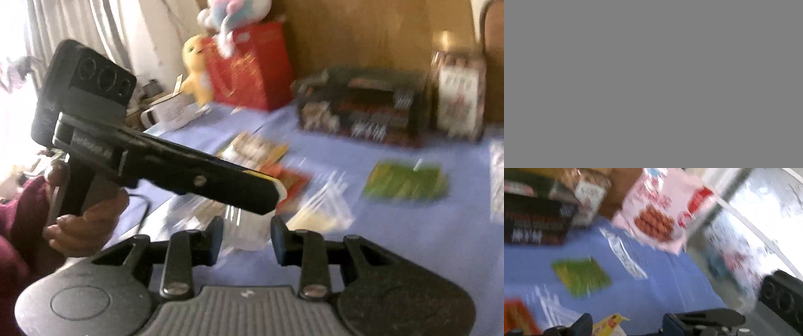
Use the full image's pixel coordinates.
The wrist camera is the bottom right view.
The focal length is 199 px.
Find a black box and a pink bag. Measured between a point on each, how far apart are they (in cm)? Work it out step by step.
Black box: at (506, 216), depth: about 22.1 cm
Pink bag: at (661, 206), depth: about 48.9 cm
Gap across the image: about 26.2 cm
Depth gap = 48.9 - 22.1 = 26.8 cm
Straight-line distance = sqrt(gap across the image^2 + depth gap^2) = sqrt(26.2^2 + 26.8^2) = 37.5 cm
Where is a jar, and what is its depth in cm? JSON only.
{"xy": [586, 191], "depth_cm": 36.2}
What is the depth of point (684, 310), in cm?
36.4
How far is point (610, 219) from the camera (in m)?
0.556
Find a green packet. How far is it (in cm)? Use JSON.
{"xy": [582, 276], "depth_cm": 28.5}
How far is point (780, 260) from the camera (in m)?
0.536
